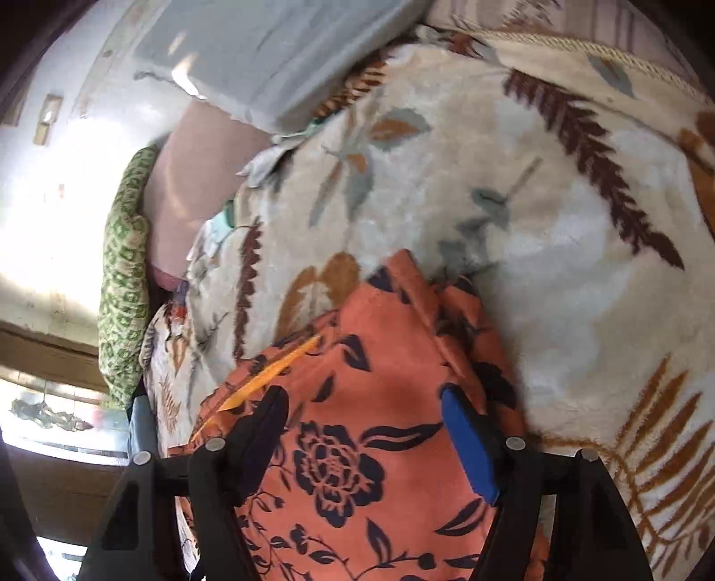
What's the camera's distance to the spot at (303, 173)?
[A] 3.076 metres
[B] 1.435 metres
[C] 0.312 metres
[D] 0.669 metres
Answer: C
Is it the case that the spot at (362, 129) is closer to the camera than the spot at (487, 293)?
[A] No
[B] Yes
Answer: A
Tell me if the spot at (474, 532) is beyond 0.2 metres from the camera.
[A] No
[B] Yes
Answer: A
